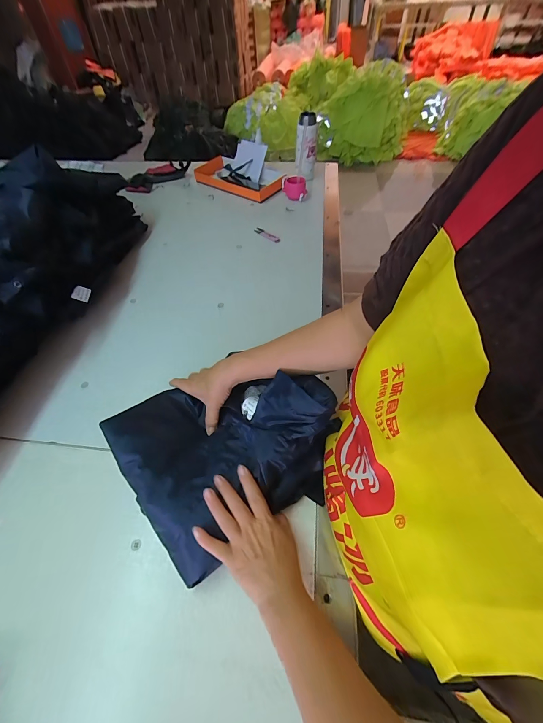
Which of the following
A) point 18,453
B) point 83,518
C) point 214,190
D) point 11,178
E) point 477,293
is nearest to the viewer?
point 477,293

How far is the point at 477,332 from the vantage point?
181 mm

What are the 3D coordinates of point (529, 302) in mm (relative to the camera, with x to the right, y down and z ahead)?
(144, -33, 161)

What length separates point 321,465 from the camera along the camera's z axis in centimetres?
42.6

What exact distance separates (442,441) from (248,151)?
1.178m

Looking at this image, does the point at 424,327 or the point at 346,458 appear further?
the point at 346,458

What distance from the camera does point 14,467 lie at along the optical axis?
1.554 ft

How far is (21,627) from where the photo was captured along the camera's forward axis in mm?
351

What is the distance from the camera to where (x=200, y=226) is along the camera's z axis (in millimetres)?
884

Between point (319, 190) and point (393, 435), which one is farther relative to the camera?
point (319, 190)

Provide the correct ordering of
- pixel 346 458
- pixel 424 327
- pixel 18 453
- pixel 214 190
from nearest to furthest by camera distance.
pixel 424 327, pixel 346 458, pixel 18 453, pixel 214 190

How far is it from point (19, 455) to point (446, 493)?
2.033 ft

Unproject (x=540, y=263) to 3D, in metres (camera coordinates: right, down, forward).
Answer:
(0.148, -0.054, 0.158)

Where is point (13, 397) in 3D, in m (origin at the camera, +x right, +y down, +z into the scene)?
(-0.495, 0.070, 0.553)

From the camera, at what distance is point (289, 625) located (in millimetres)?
288

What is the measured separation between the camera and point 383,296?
0.930 ft

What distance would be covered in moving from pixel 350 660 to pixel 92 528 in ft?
1.203

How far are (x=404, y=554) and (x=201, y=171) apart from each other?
120.5cm

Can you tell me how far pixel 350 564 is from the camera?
0.343 m

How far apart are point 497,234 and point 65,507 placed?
0.600 meters

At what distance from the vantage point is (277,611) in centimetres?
30.0

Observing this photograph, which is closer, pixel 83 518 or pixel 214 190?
pixel 83 518

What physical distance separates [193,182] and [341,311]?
3.157ft
